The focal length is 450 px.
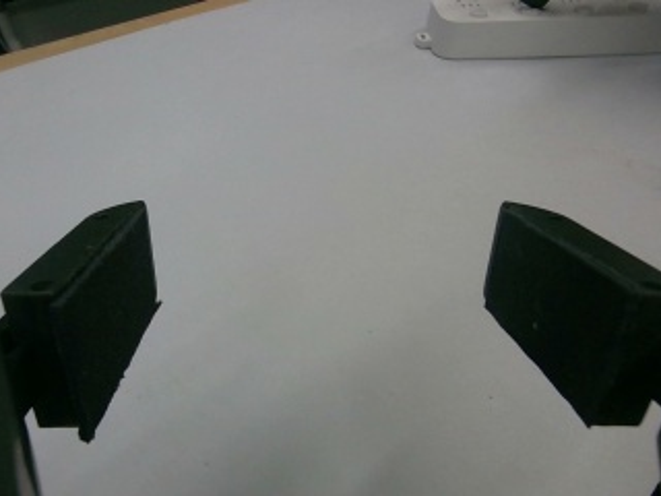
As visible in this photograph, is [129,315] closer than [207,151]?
Yes

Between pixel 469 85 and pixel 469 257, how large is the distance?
0.625 feet

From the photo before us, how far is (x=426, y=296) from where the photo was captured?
21.1cm

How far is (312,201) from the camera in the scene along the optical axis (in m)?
0.258

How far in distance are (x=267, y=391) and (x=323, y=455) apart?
0.106 ft

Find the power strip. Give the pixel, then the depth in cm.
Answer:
[564, 25], 37.8 cm

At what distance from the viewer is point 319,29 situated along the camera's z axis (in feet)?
1.488

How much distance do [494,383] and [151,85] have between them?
0.338 m

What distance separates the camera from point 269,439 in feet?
0.527

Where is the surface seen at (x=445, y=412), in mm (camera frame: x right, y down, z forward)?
(42, 61, 171)

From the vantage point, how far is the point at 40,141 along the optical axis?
0.301m

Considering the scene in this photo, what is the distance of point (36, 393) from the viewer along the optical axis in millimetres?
68

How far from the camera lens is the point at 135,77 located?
375 mm

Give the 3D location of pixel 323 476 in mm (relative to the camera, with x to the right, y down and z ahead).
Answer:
(-3, 78, 152)

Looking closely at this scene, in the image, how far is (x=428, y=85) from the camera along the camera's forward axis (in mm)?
361

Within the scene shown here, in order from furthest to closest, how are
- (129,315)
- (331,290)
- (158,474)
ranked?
1. (331,290)
2. (158,474)
3. (129,315)

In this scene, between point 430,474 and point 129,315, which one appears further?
point 430,474

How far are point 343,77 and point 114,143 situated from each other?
0.189 m
